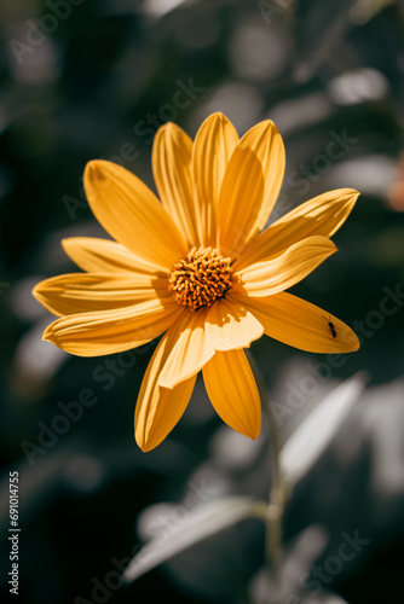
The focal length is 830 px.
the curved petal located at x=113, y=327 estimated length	3.1 cm
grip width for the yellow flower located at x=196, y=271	7.6 cm
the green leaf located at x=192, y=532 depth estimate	19.3 cm
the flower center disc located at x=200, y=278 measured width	1.5 cm
